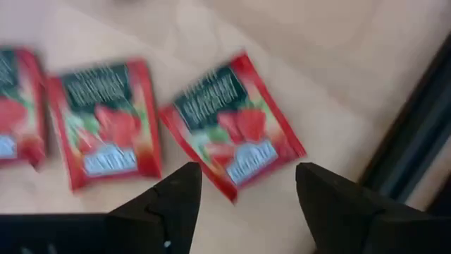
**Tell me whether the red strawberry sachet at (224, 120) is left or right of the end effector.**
left

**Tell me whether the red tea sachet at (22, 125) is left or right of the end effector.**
left

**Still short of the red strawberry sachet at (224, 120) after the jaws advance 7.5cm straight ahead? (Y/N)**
N.

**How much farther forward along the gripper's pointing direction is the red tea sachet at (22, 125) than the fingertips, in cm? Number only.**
4.0

